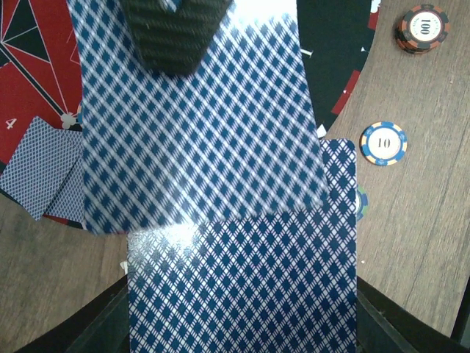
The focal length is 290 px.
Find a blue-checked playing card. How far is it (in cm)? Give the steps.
Pixel: (263, 283)
Endpoints: (128, 246), (355, 246)
Size in pixels = 355 - 128 = 227 px
True size ≈ 5.6 cm
Depth = focal length × true size / size in pixels = 290 × 5.6 / 227 = 7.2 cm
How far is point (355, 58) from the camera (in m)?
0.262
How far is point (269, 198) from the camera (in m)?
0.074
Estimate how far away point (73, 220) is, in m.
0.280
